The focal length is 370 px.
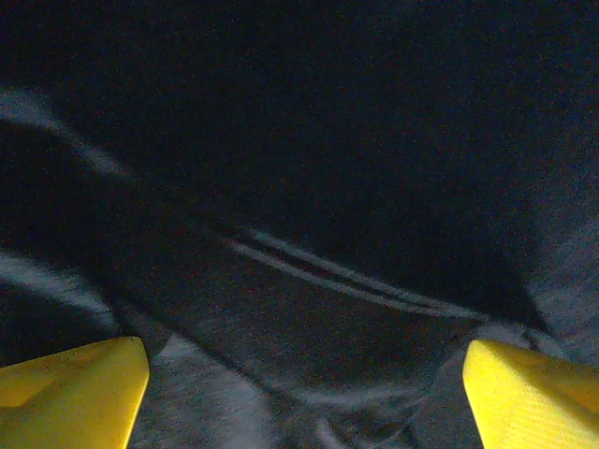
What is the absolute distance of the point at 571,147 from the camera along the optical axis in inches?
4.52

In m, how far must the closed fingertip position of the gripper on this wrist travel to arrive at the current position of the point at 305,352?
0.016

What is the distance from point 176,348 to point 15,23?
7.8 cm

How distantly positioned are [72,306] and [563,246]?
0.164 meters

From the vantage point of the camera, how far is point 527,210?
0.122 m

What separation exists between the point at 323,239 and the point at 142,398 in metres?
0.068

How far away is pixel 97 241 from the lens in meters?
0.083

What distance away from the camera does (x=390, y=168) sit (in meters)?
0.100

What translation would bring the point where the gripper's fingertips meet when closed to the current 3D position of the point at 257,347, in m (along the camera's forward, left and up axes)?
(0.010, 0.013, -0.001)

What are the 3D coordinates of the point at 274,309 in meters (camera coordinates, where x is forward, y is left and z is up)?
(0.099, 0.007, -0.023)

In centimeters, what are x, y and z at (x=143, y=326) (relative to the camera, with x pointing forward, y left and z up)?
(9.2, 4.0, -2.6)

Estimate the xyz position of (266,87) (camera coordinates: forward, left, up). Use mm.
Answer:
(81, 7, 30)

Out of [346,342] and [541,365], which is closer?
[541,365]

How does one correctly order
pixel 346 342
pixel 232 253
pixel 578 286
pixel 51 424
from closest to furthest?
pixel 51 424 → pixel 232 253 → pixel 346 342 → pixel 578 286

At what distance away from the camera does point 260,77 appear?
7.9cm

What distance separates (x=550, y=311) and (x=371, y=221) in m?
0.115

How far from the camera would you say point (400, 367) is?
0.119 metres

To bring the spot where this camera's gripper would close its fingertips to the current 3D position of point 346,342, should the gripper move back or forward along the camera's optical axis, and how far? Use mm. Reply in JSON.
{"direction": "forward", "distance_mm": 18}

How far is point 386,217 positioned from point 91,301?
7.9cm

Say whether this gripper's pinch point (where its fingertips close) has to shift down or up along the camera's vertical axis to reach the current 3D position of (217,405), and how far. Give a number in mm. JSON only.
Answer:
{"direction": "down", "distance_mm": 22}

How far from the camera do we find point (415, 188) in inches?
4.13

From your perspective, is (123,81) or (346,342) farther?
(346,342)

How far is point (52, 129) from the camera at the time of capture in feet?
0.237

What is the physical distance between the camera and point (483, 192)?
0.114 m

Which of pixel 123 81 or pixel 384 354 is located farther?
pixel 384 354

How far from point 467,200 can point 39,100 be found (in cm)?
11.3

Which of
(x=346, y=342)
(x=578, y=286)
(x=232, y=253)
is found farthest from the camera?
(x=578, y=286)
